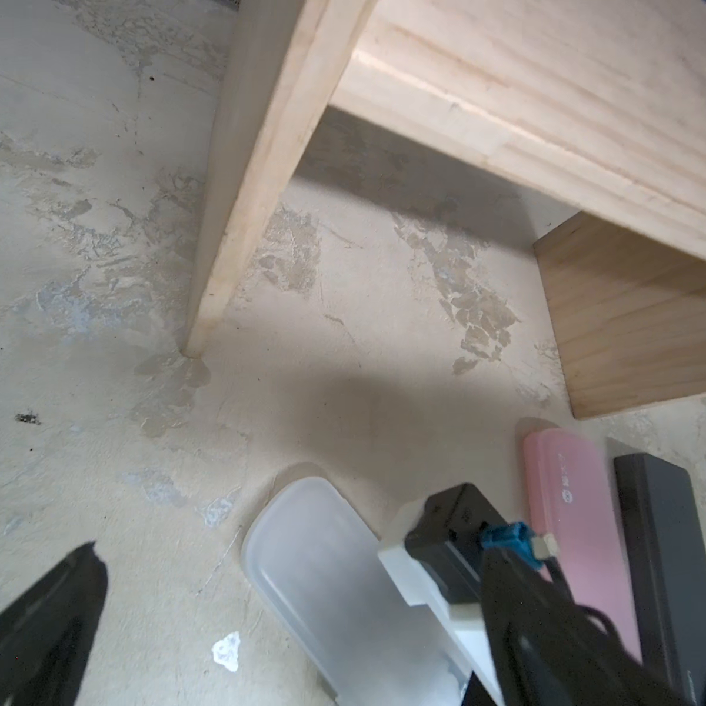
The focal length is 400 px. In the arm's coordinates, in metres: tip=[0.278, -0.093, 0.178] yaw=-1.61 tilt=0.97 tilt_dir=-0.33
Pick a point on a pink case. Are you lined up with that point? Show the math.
Pink case: at (568, 469)
Spot straight below the gripper: (191, 552)
Gap right in the picture ≈ 0.311 m
Gap up in the picture ≈ 0.057 m
Picture right, in the arm's axes = (cos(yaw), sin(yaw)) = (cos(-1.61), sin(-1.61)) = (-0.039, -0.999)
Picture up, in the arm's axes = (-sin(yaw), cos(yaw)) = (0.999, -0.039)
Move = gap right × picture right + gap up × picture up = 0.311 × (-0.039, -0.999) + 0.057 × (0.999, -0.039) = (0.045, -0.313) m
New position = tip + move = (0.278, -0.093) + (0.045, -0.313) = (0.323, -0.406) m
Distance to move = √(0.045² + (-0.313)²) = 0.316 m
Lined up (within 0.02 m)? 0.316 ≥ 0.02, so no
